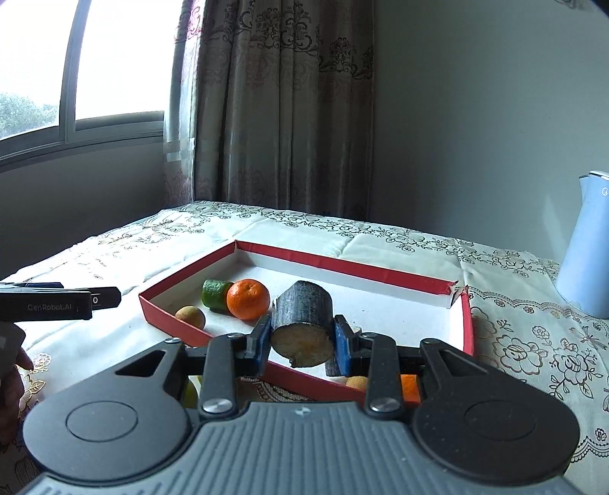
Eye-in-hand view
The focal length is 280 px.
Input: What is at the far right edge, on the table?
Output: It is a light blue kettle or jug.
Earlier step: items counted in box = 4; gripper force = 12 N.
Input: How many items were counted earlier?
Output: 4 items
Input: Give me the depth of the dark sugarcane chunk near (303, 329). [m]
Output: 0.113 m.
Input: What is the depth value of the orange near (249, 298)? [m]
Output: 0.273 m.
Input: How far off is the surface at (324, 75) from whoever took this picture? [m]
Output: 1.016 m.
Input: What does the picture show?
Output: A black robot gripper holds a dark cylindrical chunk over a red-edged white box with fruit in it, on a table with a patterned cloth.
